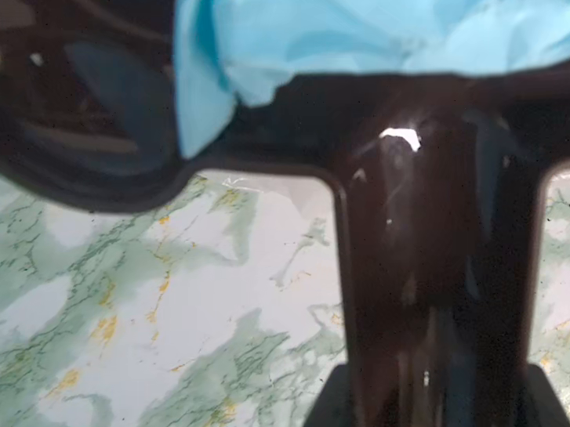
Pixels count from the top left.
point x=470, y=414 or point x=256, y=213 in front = Point x=470, y=414.
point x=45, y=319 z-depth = 39.8 cm.
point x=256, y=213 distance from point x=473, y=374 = 32.7 cm.
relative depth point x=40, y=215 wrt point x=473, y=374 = 32.0 cm.
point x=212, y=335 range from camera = 40.0 cm.
